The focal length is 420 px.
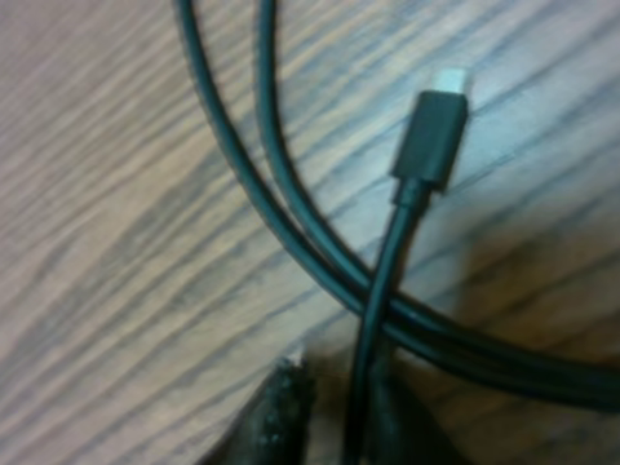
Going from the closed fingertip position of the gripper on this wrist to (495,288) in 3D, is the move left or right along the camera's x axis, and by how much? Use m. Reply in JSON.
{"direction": "right", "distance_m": 0.033}

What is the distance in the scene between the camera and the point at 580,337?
0.082 meters

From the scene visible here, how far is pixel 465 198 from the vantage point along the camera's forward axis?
0.092 metres

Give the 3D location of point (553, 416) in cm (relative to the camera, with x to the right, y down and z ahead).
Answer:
(5.2, 3.9, 8.5)

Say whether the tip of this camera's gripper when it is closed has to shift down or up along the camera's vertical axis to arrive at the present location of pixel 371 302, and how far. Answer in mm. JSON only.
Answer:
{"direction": "up", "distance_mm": 19}

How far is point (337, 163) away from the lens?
10.4 cm

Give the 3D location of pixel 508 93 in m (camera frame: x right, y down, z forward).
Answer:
(0.044, -0.031, 0.089)

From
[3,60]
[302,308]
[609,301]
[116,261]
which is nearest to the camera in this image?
[609,301]

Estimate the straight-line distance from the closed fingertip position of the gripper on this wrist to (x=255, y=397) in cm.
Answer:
2.9

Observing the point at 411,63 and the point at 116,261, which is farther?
the point at 116,261

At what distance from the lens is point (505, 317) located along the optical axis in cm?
8.8

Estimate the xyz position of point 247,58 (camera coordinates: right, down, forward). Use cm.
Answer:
(-1.7, -4.7, 11.5)

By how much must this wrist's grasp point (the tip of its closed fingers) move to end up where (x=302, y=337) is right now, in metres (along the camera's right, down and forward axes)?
(-0.009, -0.008, 0.013)

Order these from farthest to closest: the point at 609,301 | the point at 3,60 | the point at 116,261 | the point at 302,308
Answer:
the point at 3,60 > the point at 116,261 > the point at 302,308 > the point at 609,301

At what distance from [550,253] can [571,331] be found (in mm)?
17

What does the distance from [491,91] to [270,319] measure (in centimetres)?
7.7

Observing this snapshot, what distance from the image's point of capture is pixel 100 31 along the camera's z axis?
13.6cm

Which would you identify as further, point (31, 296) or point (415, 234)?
point (31, 296)

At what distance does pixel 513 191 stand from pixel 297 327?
61 mm

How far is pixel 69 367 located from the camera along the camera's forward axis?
0.140 m

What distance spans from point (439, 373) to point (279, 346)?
0.041m

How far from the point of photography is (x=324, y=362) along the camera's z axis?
0.346ft

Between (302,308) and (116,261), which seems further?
(116,261)

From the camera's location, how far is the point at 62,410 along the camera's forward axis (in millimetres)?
141

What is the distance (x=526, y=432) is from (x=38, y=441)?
15.0 cm

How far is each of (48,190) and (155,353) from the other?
0.066 metres

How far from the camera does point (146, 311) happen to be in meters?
0.128
